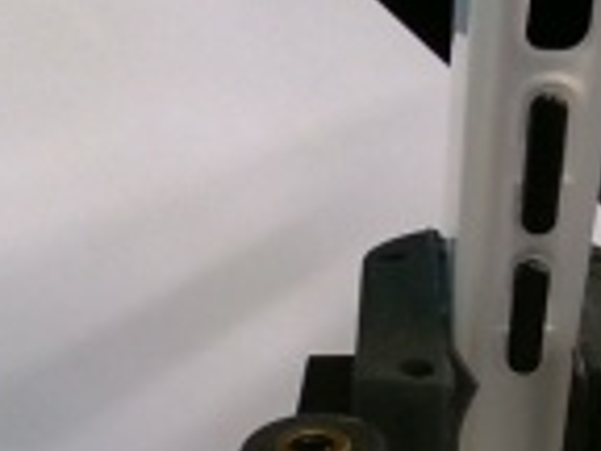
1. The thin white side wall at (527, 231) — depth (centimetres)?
7.9 cm
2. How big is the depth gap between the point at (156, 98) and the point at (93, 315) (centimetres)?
9.5 cm
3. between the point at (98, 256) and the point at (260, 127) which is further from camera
the point at (260, 127)
